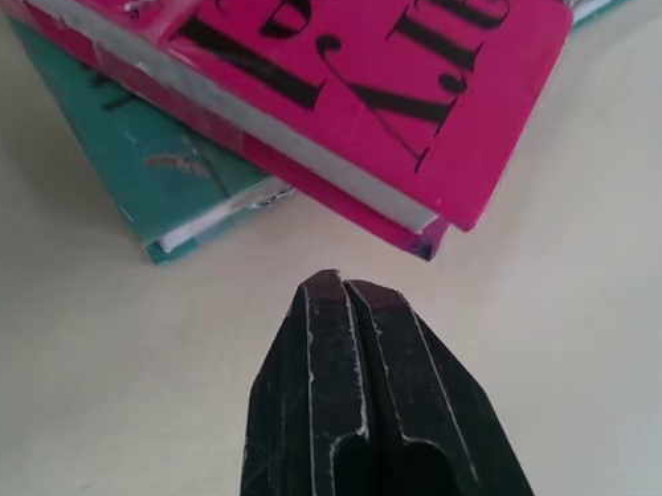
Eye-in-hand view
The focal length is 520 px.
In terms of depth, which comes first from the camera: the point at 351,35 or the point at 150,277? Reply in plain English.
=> The point at 351,35 sits closer.
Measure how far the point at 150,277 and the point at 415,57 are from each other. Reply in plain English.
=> I'd say 10.8 centimetres.
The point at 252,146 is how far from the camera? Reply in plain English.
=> Depth: 13.4 centimetres.
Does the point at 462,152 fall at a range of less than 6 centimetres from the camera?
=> nope
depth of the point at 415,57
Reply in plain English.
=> That's 13.1 centimetres.
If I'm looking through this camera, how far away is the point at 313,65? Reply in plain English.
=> 12.4 centimetres from the camera.
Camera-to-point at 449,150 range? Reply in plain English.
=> About 12.5 centimetres from the camera.
